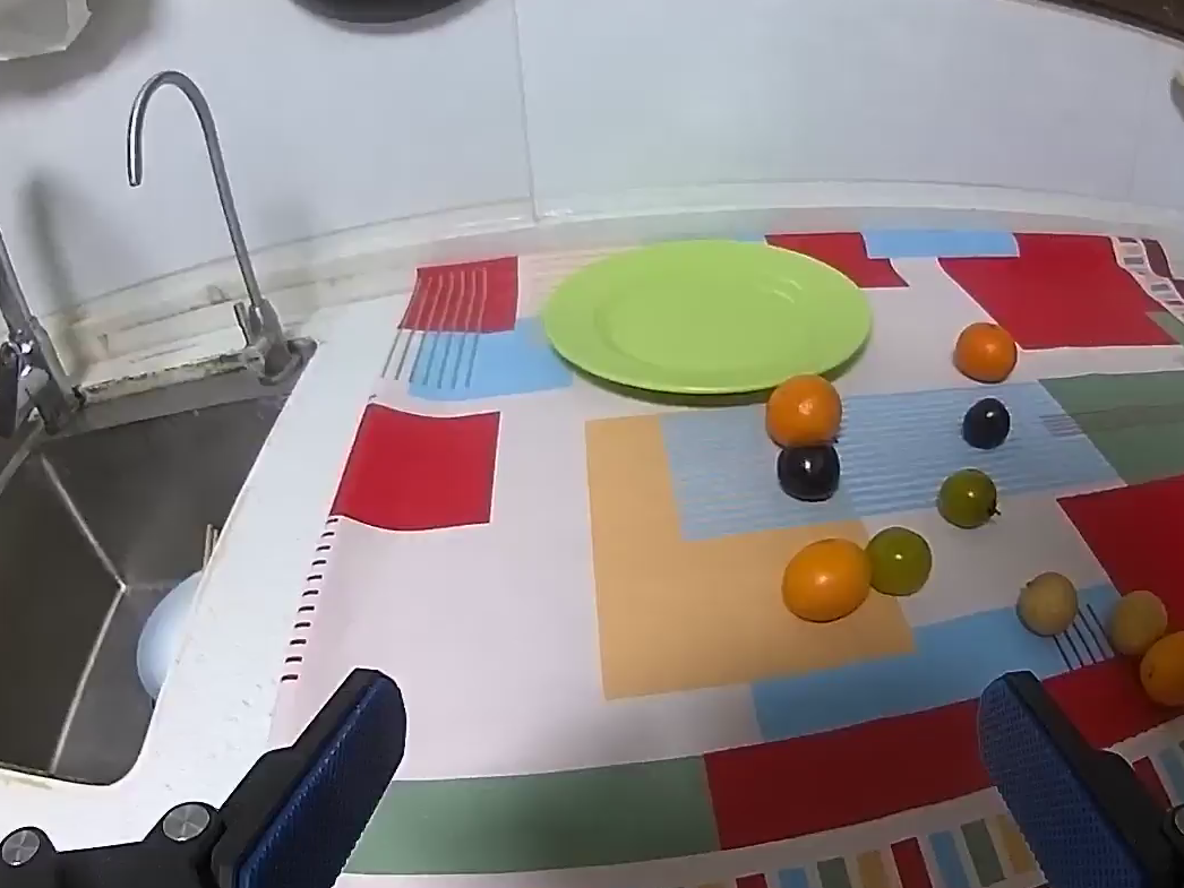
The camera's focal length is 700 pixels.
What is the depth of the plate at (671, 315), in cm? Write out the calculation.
True span ≈ 21.9 cm
Opposite edges: (543, 317), (871, 317)
Span in the image = 871 − 543 = 328 px
Depth = focal length × true span / span in the image = 700 × 21.9 / 328 = 46.7 cm
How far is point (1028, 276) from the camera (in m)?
0.54
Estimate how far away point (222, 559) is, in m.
0.31
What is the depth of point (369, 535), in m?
0.31
